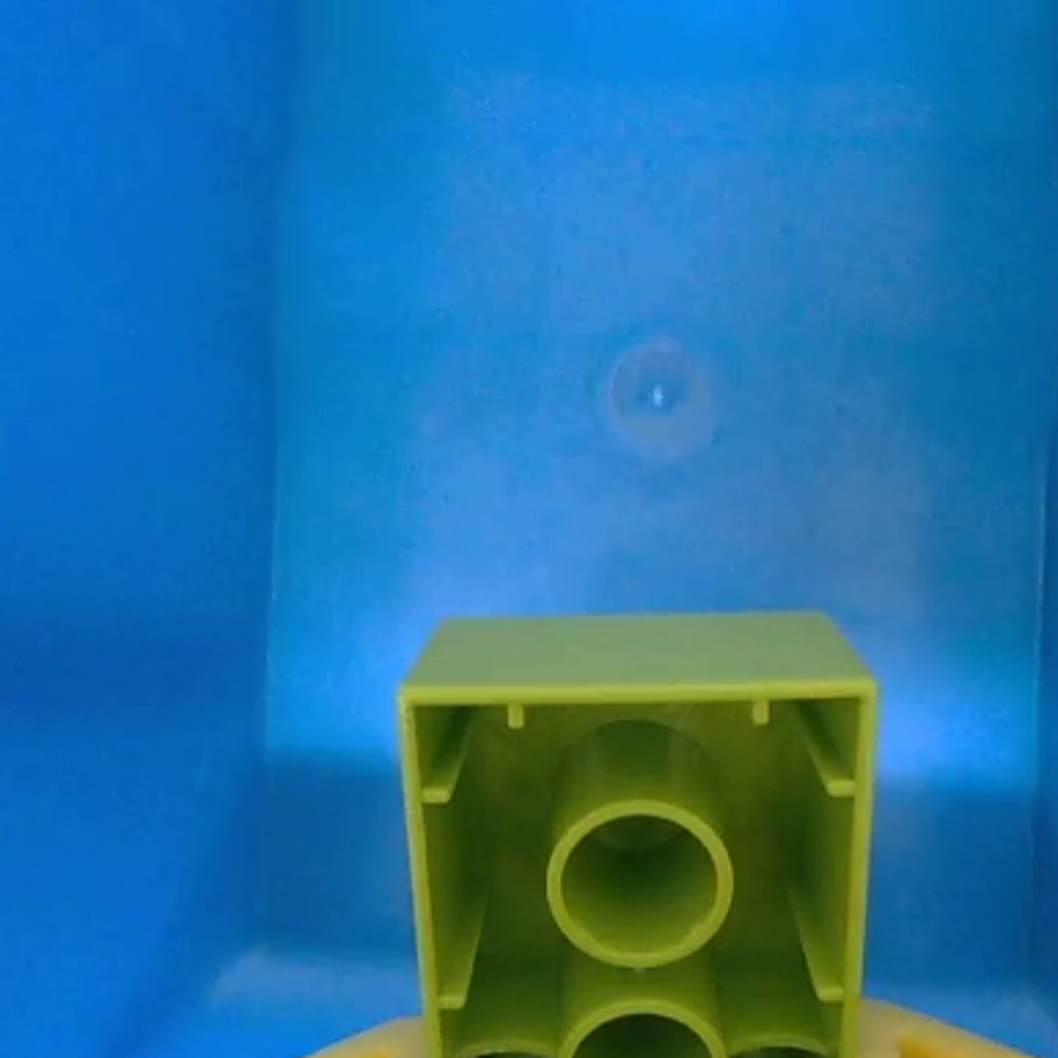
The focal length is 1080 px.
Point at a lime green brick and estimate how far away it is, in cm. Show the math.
Position in the image: (638, 795)
Endpoints: (421, 965), (861, 965)
Size in the image = 861 − 421 = 440 px
Actual size ≈ 3.1 cm
Depth = focal length × actual size ÷ size in the image = 1080 × 3.1 ÷ 440 = 7.6 cm
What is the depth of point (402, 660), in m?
0.176
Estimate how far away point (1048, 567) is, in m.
0.167
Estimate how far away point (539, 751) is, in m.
0.086
